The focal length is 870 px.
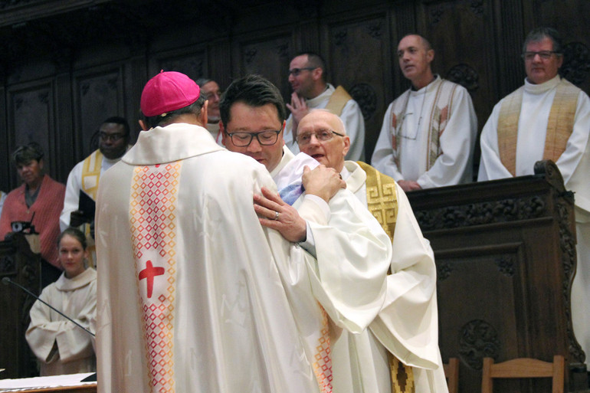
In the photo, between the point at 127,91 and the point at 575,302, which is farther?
the point at 127,91

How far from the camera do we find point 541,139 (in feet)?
23.0

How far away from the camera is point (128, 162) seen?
122 inches

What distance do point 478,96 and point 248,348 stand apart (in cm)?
576

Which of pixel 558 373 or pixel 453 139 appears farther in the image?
pixel 453 139

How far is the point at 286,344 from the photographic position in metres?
2.84

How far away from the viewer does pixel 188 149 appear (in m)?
2.99

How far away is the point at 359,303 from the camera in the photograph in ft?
10.2

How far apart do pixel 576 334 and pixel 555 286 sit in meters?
0.75

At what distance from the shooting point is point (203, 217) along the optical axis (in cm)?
288

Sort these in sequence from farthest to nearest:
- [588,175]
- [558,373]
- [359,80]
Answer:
1. [359,80]
2. [588,175]
3. [558,373]

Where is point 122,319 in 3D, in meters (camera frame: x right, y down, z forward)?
(-0.60, 0.43, 3.00)

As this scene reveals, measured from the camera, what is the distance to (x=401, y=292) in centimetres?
379

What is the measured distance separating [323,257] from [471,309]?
118 inches

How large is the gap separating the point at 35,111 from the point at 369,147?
4.16m

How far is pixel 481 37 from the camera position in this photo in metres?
8.10

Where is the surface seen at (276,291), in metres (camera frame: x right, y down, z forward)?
(-0.06, 0.31, 2.86)

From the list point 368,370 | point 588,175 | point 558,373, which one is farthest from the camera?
point 588,175

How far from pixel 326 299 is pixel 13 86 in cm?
828

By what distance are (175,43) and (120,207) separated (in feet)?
22.4

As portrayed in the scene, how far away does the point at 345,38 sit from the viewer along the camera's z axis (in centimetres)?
880

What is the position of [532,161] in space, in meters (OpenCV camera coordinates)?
(1.91, -0.28, 6.94)

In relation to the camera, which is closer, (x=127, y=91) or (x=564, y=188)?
(x=564, y=188)
